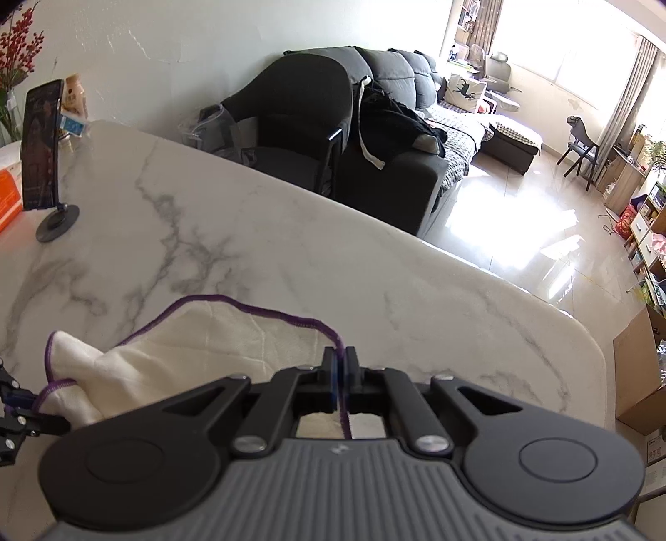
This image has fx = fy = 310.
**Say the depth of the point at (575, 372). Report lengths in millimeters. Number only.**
263

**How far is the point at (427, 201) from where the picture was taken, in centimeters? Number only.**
105.2

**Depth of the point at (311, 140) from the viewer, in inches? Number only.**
39.5

